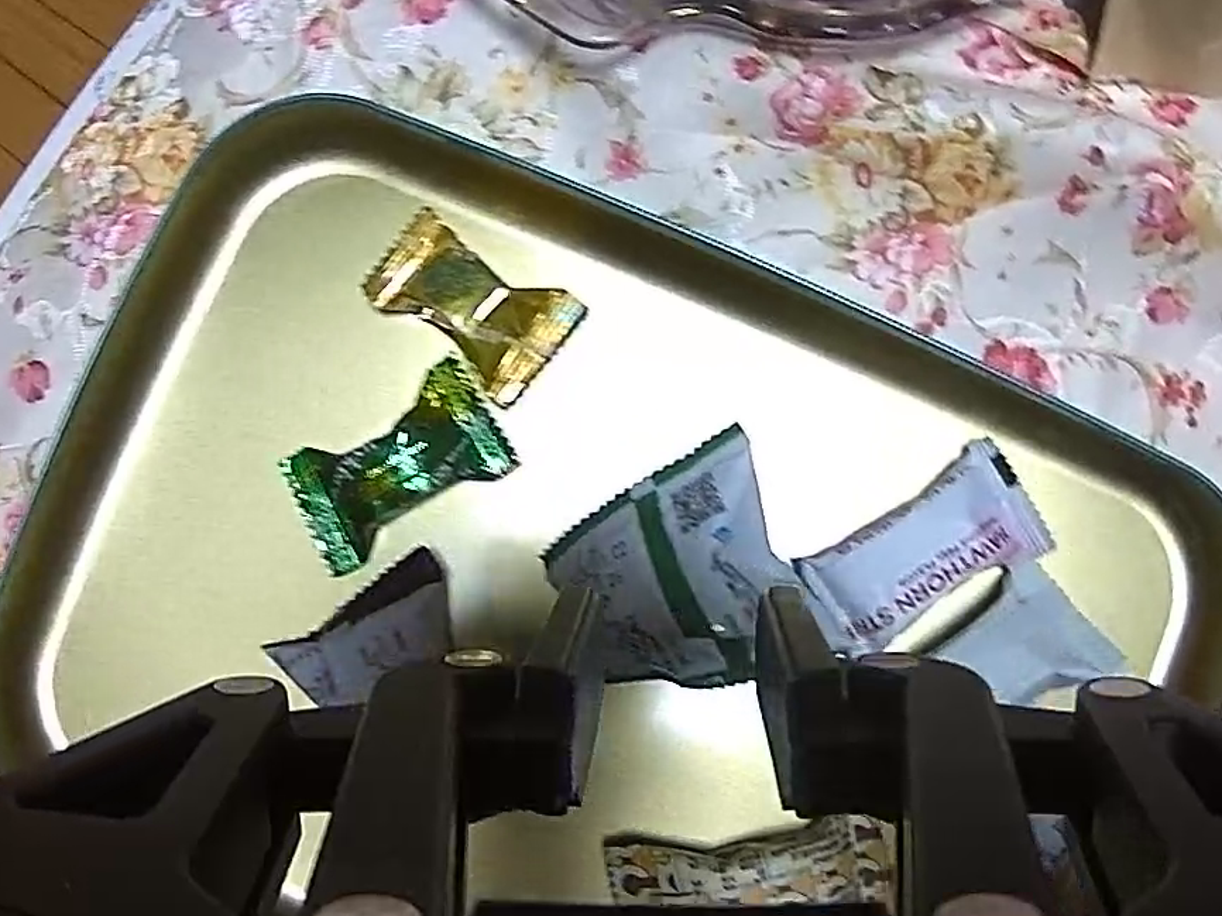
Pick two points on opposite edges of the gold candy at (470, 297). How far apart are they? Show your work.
Real span ≈ 5.1 cm
Endpoints: (399, 240), (548, 360)
Apparent span = √((548 - 399)² + (360 - 240)²) = 191 px
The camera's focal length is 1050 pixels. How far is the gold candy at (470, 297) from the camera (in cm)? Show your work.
Distance = focal length × real span / apparent span = 1050 × 5.1 / 191 = 28.0 cm
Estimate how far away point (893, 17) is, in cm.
27.1
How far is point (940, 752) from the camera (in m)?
0.084
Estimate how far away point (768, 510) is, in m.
0.267
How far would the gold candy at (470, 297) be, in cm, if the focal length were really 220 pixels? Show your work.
Distance = focal length × real span / apparent span = 220 × 5.1 / 191 = 5.9 cm
